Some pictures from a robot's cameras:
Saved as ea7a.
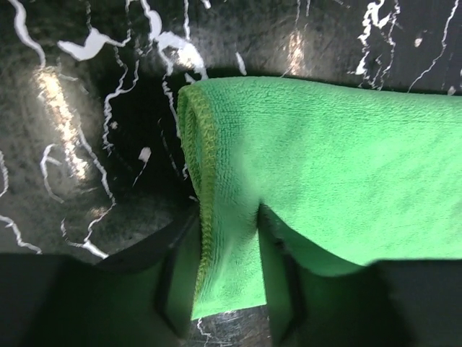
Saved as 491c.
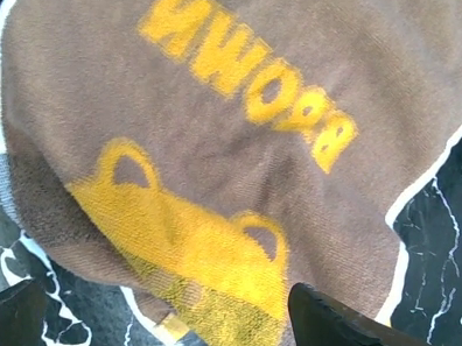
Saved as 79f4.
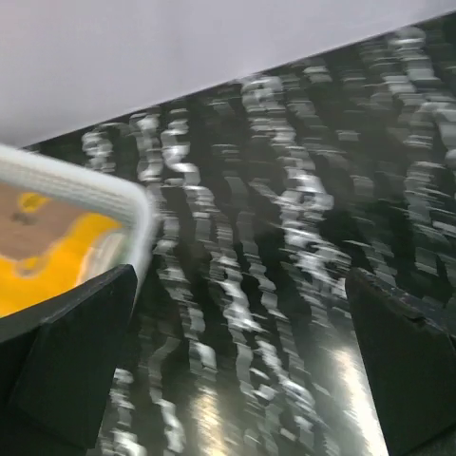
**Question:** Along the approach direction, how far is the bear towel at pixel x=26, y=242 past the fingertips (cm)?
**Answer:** 16.6 centimetres

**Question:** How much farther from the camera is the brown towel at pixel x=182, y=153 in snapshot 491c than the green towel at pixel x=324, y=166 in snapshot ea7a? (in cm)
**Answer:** 9.5 centimetres

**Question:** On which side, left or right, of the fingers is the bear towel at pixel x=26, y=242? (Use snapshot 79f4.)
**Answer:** left

